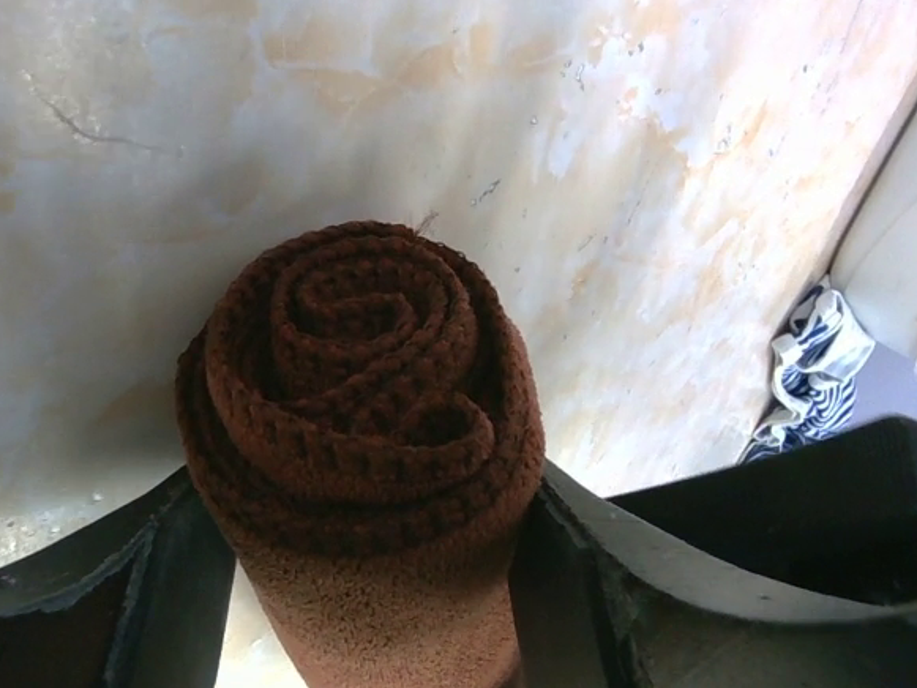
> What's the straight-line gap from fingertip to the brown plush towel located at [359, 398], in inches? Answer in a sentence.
Measured at the fingertips, my distance to the brown plush towel located at [359, 398] is 2.0 in.
